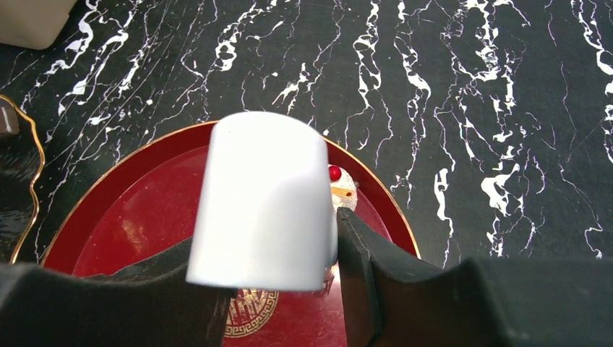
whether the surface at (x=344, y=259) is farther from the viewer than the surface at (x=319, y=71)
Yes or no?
no
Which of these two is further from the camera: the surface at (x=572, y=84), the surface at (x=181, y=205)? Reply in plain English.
Comparing the surface at (x=572, y=84) with the surface at (x=181, y=205), the object at greater depth is the surface at (x=572, y=84).
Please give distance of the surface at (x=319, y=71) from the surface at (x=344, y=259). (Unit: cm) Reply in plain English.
The Euclidean distance from the surface at (x=319, y=71) to the surface at (x=344, y=259) measures 27.5 cm.
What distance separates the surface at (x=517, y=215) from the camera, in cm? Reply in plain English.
The surface at (x=517, y=215) is at a depth of 29.2 cm.
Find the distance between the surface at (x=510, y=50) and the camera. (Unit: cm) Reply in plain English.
In camera coordinates, the surface at (x=510, y=50) has a depth of 36.4 cm.
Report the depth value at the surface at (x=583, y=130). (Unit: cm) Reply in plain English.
The surface at (x=583, y=130) is at a depth of 32.7 cm.
